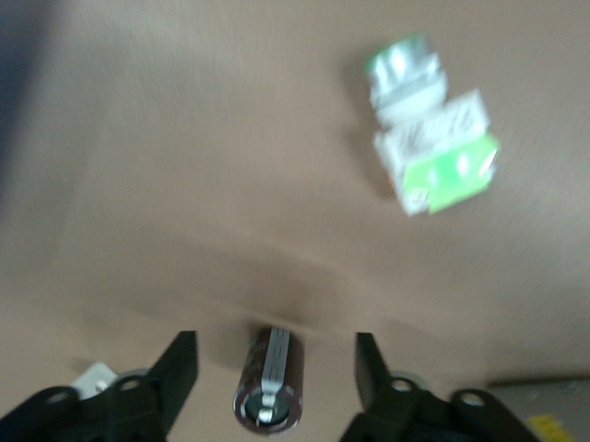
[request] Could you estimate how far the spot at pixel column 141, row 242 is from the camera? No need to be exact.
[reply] Its depth is about 7 in.
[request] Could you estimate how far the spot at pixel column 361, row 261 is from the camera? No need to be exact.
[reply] Its depth is about 7 in.
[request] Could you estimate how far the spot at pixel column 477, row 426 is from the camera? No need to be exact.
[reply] Its depth is about 4 in.
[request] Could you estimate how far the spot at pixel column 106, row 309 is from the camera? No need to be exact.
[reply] Its depth is about 7 in.
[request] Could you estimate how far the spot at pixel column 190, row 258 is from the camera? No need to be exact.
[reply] Its depth is about 7 in.
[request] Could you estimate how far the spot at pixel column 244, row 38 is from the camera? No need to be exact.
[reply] Its depth is about 6 in.
